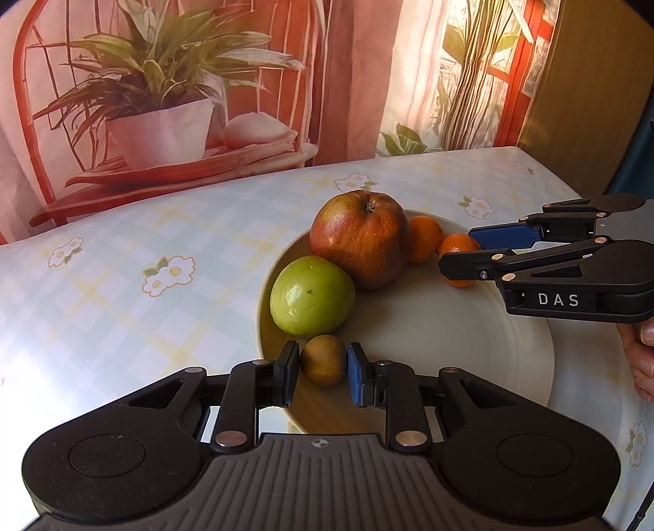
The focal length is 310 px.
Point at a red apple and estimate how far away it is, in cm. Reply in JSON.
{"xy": [359, 229], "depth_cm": 17.4}
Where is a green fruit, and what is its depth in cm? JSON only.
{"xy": [312, 295], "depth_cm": 15.9}
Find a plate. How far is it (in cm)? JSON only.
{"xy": [419, 321], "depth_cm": 19.7}
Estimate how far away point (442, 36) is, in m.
0.34
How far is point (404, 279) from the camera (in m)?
0.22
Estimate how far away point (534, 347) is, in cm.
17.0
